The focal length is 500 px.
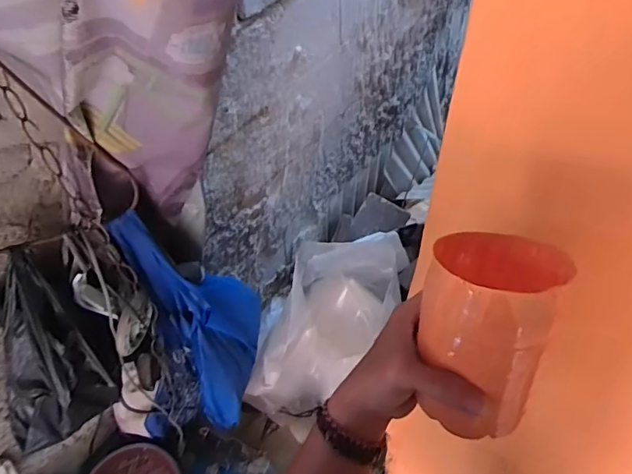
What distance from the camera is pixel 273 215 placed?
1307 millimetres

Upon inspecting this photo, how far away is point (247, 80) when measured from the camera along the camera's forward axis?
99.9cm

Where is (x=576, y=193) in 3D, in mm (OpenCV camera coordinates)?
(200, -33, 389)

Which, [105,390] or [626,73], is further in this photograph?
[105,390]

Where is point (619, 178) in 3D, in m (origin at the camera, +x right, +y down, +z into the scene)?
(0.220, -0.042, 0.368)

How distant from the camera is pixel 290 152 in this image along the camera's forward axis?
4.059ft

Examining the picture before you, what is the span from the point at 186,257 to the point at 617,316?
0.648 meters

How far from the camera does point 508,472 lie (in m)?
0.737

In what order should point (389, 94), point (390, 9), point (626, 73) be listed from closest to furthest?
point (626, 73), point (390, 9), point (389, 94)

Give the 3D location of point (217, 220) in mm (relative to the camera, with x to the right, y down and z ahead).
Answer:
(-220, -37, 1097)

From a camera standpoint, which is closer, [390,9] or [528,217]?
[528,217]

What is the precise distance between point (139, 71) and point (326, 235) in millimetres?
1184

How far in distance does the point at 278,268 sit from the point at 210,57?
3.417 feet

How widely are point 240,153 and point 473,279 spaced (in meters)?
0.773

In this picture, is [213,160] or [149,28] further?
[213,160]

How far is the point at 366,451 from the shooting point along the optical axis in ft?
1.296

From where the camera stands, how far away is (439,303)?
33.2 cm

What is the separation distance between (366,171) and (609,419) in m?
1.225

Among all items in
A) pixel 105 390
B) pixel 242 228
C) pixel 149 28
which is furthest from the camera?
pixel 242 228

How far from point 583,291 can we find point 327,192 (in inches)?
44.53

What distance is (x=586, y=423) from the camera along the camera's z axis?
1.917ft

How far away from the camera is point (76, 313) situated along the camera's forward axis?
733 millimetres

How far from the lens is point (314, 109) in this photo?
1265mm
